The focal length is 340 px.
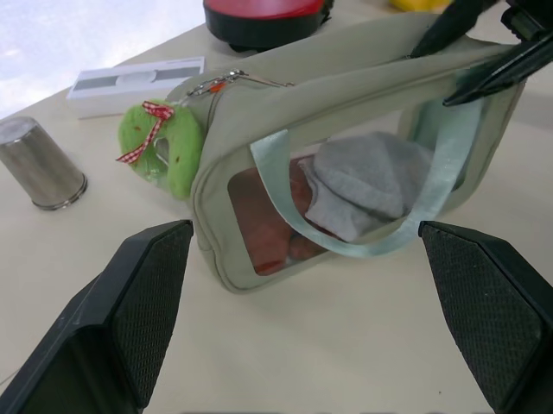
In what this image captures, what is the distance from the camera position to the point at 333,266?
28.7 centimetres

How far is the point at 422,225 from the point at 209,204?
0.127 meters

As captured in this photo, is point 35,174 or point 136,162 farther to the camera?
point 35,174

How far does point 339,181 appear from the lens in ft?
0.903

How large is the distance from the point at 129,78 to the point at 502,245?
49.7cm

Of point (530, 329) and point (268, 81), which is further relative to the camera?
point (268, 81)

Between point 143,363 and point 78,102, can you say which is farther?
point 78,102

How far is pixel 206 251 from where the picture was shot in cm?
22.9

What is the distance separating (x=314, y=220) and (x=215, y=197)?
0.312 feet

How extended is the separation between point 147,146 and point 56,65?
1.973 feet

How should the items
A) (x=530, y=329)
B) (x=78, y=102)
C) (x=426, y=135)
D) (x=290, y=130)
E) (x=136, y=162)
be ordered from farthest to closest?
(x=78, y=102) > (x=426, y=135) > (x=136, y=162) > (x=290, y=130) > (x=530, y=329)

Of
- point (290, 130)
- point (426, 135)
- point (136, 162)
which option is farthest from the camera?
point (426, 135)

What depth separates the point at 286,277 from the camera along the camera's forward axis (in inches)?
11.14

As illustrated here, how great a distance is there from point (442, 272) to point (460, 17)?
0.657 ft

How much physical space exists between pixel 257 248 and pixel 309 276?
0.058 metres

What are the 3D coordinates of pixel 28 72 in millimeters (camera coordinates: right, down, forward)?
(-461, -249, 627)

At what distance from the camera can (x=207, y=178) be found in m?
0.187

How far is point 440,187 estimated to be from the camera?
10.28 inches

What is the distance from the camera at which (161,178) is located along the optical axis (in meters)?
0.226

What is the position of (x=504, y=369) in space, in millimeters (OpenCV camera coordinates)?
(44, 32, 65)

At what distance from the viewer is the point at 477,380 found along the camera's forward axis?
0.242 feet

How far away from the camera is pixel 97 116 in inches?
18.42

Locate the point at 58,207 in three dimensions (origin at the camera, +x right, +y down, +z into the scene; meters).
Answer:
(-0.234, 0.001, 0.363)
